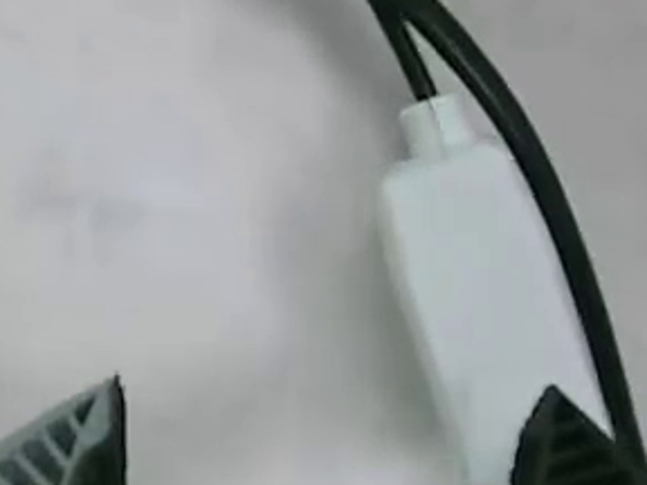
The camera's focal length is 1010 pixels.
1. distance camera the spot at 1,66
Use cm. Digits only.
16.3
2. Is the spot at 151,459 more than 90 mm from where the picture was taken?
Yes.
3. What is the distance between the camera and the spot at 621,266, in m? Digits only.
0.168
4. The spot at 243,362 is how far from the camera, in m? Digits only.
0.172
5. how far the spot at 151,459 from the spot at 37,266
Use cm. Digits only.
3.9
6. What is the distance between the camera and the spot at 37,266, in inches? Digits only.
6.7
